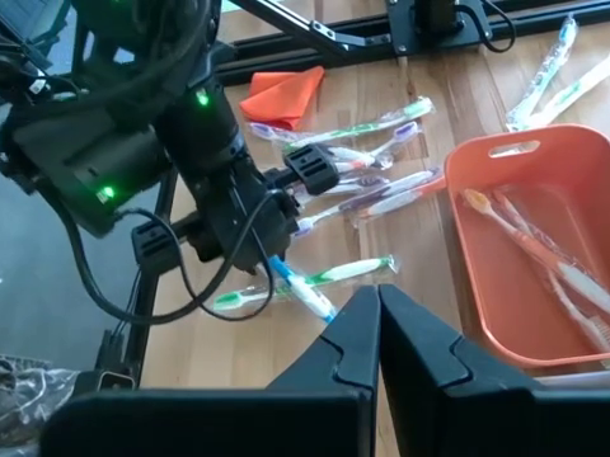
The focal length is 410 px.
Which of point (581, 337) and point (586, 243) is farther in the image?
point (586, 243)

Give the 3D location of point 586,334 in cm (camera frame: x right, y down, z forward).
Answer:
(23.1, 8.7, 31.6)

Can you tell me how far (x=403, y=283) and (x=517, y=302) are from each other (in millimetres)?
105

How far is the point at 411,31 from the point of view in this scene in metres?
0.545

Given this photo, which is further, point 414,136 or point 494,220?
point 414,136

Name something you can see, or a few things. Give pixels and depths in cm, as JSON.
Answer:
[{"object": "orange bin", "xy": [561, 241], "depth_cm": 37.3}]

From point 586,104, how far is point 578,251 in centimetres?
19.9

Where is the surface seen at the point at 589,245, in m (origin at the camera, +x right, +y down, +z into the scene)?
(0.268, 0.016, 0.363)

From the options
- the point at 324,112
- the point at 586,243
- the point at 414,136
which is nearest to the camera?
the point at 586,243

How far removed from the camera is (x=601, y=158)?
0.340m

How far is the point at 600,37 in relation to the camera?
0.491m

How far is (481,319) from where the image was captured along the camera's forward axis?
0.312 m

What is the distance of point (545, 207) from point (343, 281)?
0.216 m

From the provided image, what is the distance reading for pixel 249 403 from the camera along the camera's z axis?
0.116 feet

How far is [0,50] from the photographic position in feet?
1.929

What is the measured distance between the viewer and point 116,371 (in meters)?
0.396

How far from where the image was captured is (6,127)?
23.4cm

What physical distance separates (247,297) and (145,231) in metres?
0.125
